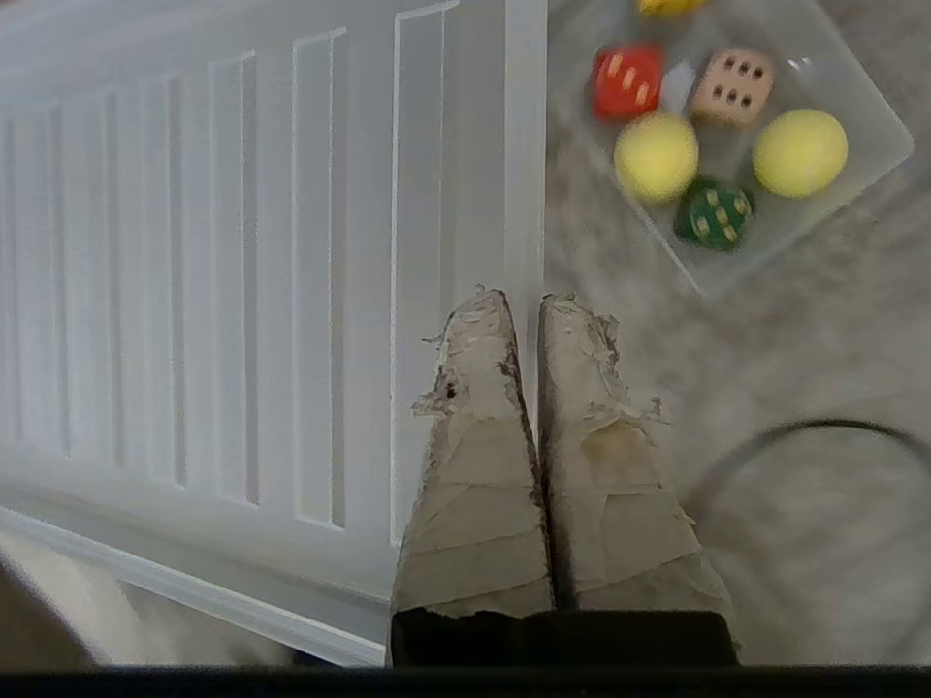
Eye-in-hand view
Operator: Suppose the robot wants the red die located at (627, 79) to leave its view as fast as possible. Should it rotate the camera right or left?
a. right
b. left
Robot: b
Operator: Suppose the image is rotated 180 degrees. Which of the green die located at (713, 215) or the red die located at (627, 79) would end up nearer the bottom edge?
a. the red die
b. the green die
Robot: a
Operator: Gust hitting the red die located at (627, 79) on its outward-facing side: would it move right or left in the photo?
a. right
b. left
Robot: b
